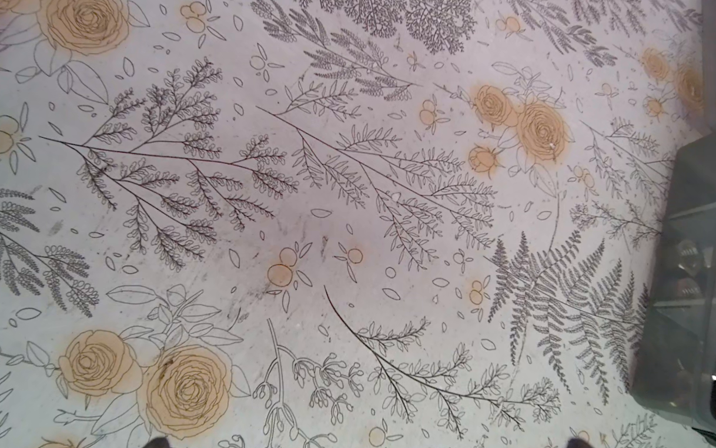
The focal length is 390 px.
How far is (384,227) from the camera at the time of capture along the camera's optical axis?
232 mm

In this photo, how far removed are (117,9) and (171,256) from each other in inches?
5.02

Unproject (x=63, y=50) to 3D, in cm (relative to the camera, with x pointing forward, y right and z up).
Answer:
(20.5, -14.7, 8.1)

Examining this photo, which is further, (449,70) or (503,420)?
(449,70)

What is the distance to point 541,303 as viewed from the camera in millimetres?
250

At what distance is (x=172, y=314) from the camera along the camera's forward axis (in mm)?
193

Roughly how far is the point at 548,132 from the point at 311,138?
0.171 m

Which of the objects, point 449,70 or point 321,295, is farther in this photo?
point 449,70

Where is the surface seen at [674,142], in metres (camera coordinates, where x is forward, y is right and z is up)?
(0.314, 0.258, 0.061)

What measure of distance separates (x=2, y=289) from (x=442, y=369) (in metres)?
0.216

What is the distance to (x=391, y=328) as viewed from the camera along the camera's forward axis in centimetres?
22.0

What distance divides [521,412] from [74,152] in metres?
0.275

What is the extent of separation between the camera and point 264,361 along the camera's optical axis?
0.655 ft

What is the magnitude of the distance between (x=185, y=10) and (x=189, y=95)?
0.048m

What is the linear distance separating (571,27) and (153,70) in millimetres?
298

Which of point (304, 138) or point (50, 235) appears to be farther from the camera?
point (304, 138)

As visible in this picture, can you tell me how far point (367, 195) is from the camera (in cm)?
23.3

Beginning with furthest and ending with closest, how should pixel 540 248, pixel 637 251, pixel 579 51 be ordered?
pixel 579 51 > pixel 637 251 > pixel 540 248

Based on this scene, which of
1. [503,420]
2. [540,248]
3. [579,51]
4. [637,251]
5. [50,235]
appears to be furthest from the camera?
[579,51]

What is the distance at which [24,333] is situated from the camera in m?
0.177

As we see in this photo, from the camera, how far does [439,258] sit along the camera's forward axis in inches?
9.32

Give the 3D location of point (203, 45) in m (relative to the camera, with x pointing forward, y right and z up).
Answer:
(0.225, -0.085, 0.092)

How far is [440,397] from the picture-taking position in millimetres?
220
